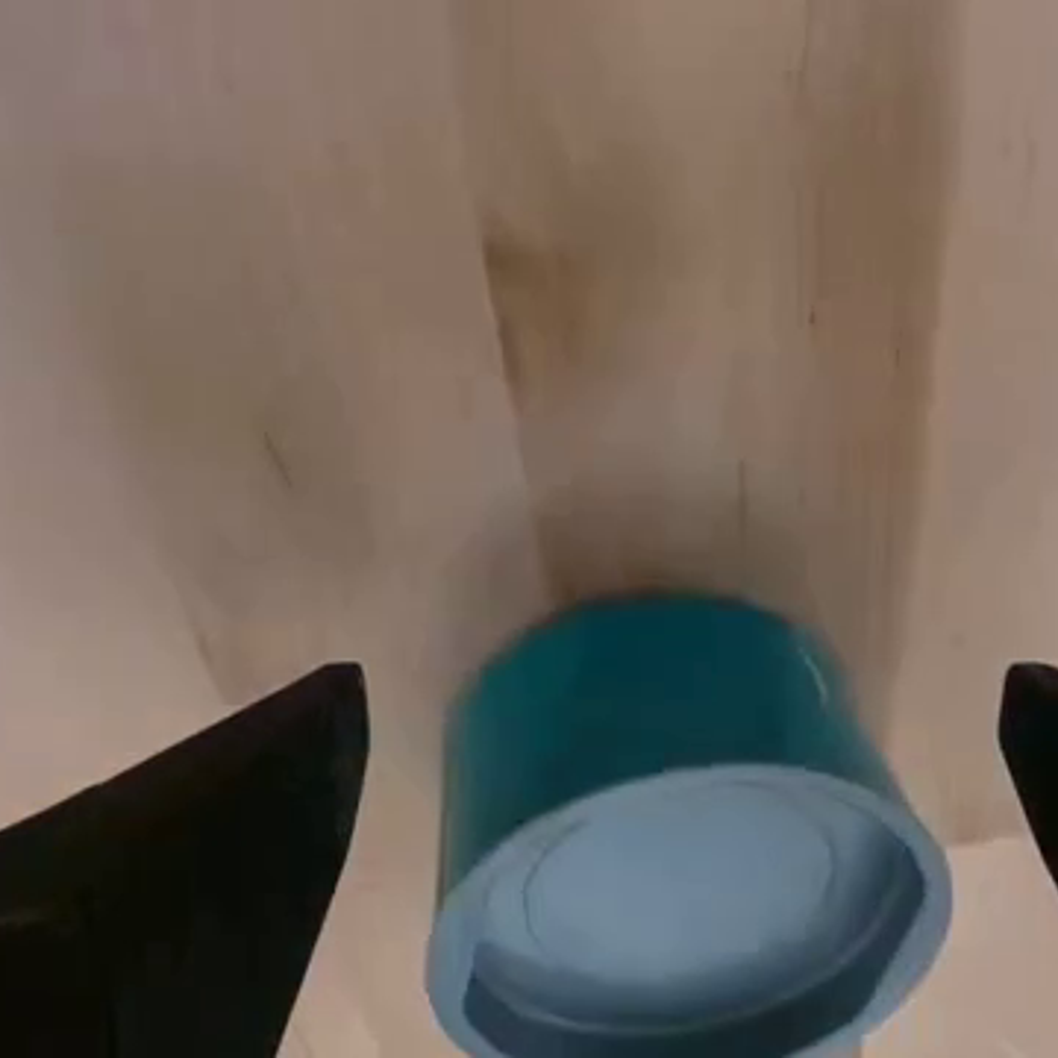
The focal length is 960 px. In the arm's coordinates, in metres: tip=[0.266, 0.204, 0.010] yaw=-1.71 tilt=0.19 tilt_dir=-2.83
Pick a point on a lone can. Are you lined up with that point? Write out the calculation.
Lone can: pixel (686, 818)
Spot straight below the gripper: (702, 696)
Gap right in the image ~ -0.003 m
Gap up in the image ~ -0.005 m
Image right, in the arm's axes = (cos(yaw), sin(yaw)) = (cos(-1.71), sin(-1.71)) = (-0.139, -0.990)
Image up, in the arm's axes = (-sin(yaw), cos(yaw)) = (0.990, -0.139)
Move = gap right * image right + gap up * image up = -0.003 * (-0.139, -0.990) + (-0.005) * (0.990, -0.139) = (-0.005, 0.004) m
New position = tip + move = (0.266, 0.204) + (-0.005, 0.004) = (0.261, 0.208) m
Length of the move = sqrt((-0.005)**2 + 0.004**2) = 0.006 m
Lined up (within 0.02 m)? 0.006 < 0.02, so yes
